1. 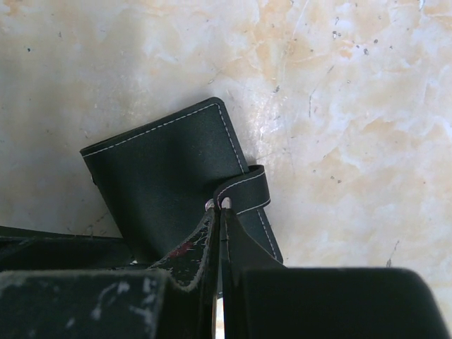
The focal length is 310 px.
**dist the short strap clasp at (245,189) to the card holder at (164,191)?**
I'd say 4.3 centimeters.

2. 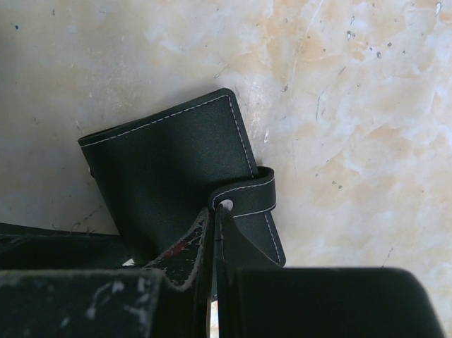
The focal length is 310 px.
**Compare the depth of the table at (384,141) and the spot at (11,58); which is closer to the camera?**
The spot at (11,58) is closer to the camera.

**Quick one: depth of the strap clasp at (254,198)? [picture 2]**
Looks like 15.6 centimeters.

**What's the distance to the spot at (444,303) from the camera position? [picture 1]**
Close to 22.6 centimeters.

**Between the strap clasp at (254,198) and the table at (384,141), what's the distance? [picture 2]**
Around 8.9 centimeters.

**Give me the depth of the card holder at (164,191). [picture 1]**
That's 16.2 centimeters.

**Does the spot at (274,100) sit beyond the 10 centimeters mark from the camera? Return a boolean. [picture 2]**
True

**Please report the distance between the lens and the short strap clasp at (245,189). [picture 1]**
The camera is 16.3 centimeters from the short strap clasp at (245,189).

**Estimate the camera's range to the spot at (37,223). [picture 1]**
I'd say 17.0 centimeters.

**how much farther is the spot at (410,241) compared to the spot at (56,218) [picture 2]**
Close to 5.1 centimeters.

